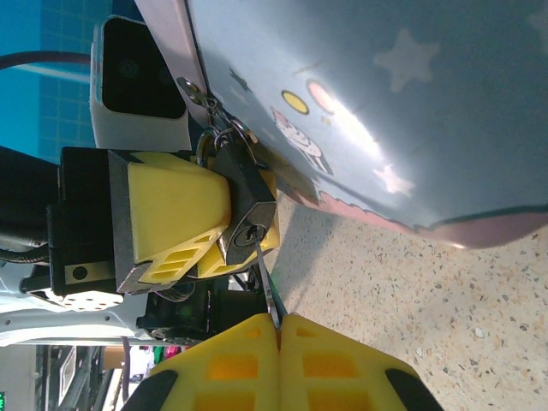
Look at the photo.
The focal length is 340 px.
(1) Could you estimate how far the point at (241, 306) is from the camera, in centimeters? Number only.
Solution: 43.4
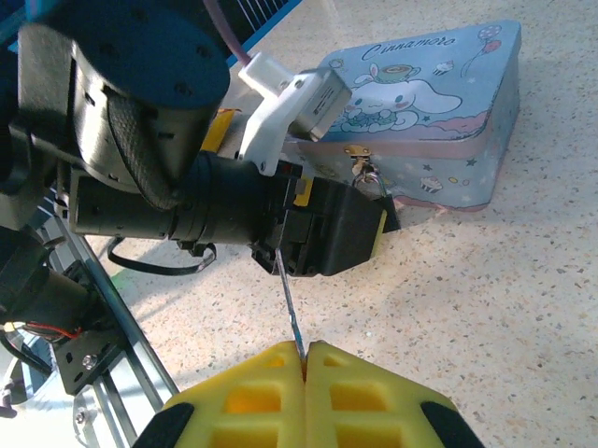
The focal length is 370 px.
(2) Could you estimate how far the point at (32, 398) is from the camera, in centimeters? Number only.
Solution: 37.5
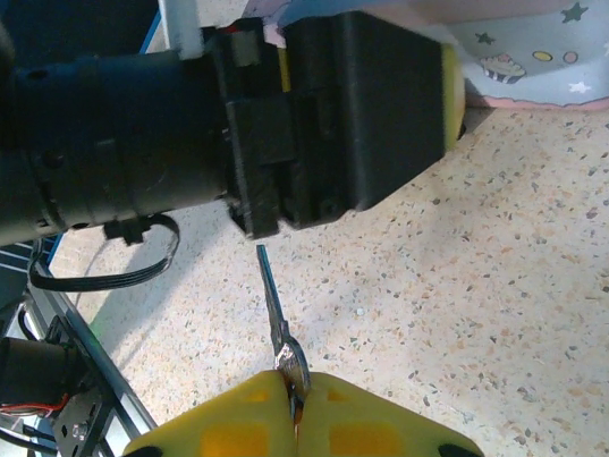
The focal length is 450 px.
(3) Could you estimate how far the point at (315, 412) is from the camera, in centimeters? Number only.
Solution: 7.3
